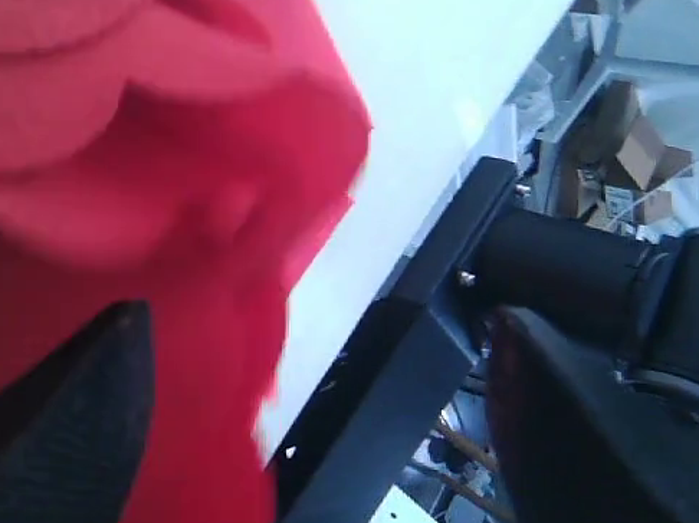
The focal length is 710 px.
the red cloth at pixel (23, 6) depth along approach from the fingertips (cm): 9
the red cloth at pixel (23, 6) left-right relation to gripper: left
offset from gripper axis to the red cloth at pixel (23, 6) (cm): left by 8 / up by 5
